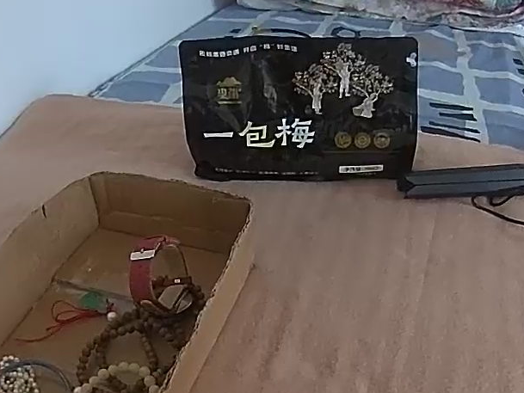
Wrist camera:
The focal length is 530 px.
Given the cardboard box near (68, 251), is the black snack bag near (274, 107) left or right of it in the image?
Right.
Image question: is the black snack bag near (274, 107) up or down from the cardboard box near (68, 251)?
Up.
